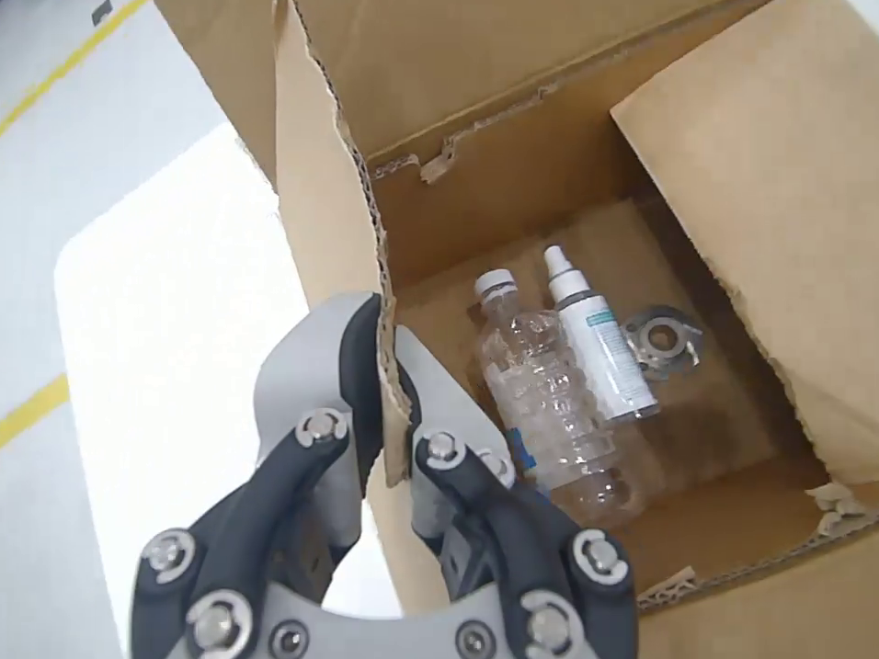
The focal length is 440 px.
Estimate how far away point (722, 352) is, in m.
0.312
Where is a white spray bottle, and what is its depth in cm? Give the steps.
Location: (595, 338)
Edge pixels: (570, 345), (617, 321)
Size in pixels = √((617 − 570)² + (345 − 321)²) = 53 px
Actual size ≈ 3.6 cm
Distance from the camera = focal length × actual size ÷ size in pixels = 440 × 3.6 ÷ 53 = 29.9 cm
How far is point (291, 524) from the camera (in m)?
0.078
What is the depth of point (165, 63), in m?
1.606
